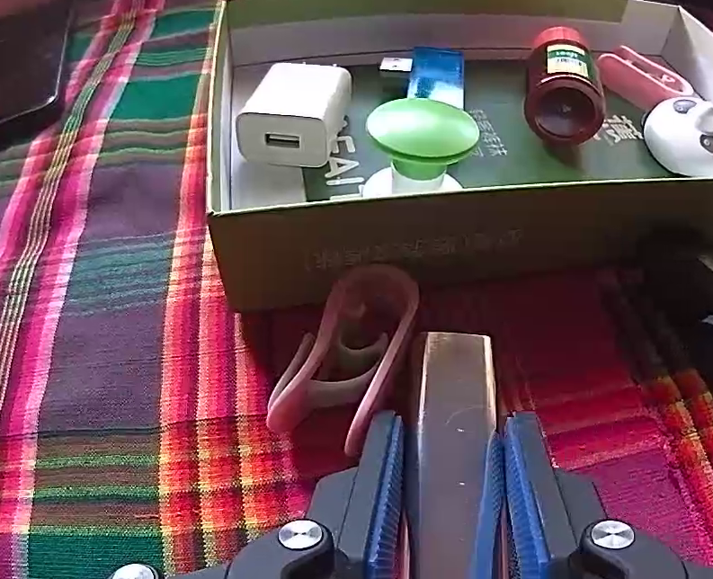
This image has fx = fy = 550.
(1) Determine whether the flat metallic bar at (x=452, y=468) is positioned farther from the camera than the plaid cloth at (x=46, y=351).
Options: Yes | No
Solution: No
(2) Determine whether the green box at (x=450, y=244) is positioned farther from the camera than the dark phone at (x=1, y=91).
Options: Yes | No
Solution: No
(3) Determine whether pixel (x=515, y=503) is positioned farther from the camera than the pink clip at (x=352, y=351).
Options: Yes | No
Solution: No
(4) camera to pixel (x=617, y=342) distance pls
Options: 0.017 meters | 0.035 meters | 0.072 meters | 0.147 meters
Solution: 0.147 meters
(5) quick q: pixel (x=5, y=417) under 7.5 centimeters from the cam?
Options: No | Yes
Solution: No
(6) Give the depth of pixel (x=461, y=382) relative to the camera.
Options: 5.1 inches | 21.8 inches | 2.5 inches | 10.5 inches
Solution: 5.1 inches
